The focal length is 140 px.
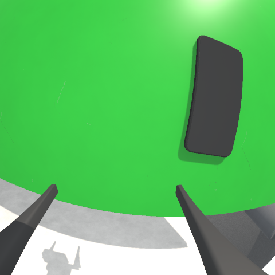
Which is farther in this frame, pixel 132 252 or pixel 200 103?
pixel 132 252

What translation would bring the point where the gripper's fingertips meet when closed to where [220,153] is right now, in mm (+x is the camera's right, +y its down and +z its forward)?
(118, -14, 72)

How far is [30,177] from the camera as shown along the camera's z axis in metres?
0.17

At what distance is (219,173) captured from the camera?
0.555 ft

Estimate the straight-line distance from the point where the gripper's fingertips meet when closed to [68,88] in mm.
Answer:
130

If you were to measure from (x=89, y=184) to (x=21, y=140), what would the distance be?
123 mm

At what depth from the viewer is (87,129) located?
156mm

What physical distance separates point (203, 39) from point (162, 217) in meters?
0.70

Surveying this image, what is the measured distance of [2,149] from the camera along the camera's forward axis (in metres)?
0.16

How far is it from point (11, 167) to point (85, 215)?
492 mm

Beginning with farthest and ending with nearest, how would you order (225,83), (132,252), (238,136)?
(132,252)
(238,136)
(225,83)

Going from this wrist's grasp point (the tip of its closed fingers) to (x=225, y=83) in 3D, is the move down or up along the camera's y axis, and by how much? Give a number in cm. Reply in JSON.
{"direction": "up", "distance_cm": 9.7}

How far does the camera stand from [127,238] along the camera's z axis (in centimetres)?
46.1

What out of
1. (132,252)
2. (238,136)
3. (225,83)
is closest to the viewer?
(225,83)

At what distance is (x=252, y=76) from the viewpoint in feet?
0.47

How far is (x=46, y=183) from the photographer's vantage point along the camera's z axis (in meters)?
0.17

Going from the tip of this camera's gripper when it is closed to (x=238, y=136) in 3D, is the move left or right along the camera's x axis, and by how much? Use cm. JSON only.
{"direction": "right", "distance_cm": 15.3}

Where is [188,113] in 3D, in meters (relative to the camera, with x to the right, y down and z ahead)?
(0.058, -0.027, 0.154)

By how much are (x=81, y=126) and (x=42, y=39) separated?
141 mm

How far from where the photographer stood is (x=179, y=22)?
0.433 feet

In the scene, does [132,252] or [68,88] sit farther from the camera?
[132,252]

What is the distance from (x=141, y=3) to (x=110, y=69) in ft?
0.34

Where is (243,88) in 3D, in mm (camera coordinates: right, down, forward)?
(144, -64, 148)

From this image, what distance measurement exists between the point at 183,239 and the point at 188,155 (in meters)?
0.52

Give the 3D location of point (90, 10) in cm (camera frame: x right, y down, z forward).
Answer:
(-5.8, -16.7, 12.7)

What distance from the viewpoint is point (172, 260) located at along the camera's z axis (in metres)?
0.36
